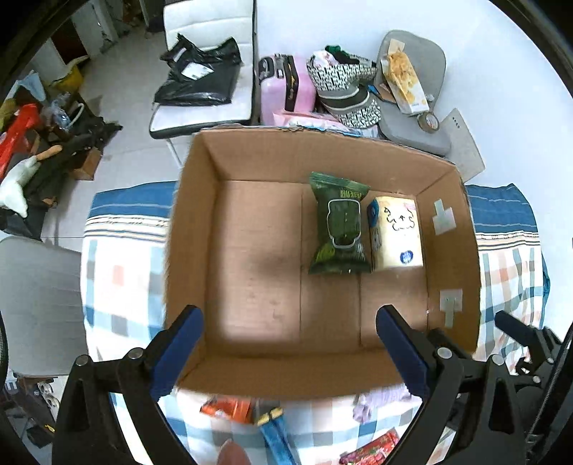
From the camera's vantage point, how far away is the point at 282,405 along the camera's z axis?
230 mm

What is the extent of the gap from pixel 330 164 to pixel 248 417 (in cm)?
33.8

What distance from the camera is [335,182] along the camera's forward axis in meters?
0.265

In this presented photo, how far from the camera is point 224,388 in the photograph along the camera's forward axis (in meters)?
0.157

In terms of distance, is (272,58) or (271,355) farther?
(272,58)

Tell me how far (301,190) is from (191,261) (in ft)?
0.558

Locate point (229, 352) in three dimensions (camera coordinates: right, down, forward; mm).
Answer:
(-72, 137, 241)

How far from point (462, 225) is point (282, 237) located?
0.237 metres

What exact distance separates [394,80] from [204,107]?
0.788 m

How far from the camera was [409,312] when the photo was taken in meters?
0.271

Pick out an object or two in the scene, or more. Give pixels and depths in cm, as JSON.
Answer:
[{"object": "checked cloth", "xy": [122, 272], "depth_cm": 24.1}, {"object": "cardboard box", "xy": [251, 283], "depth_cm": 26.3}, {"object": "yellow tissue pack", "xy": [396, 231], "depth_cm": 24.9}, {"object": "green wipes pack", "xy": [339, 225], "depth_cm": 25.0}]

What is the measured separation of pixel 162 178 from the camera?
1.028 meters

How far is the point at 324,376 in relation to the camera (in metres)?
0.188

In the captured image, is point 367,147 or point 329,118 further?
point 329,118

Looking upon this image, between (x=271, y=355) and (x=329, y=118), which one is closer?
(x=271, y=355)

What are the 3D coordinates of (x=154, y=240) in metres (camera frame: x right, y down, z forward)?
(-0.179, -0.001, 0.257)

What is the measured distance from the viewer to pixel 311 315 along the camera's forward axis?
0.857 feet

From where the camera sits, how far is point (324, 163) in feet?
0.824
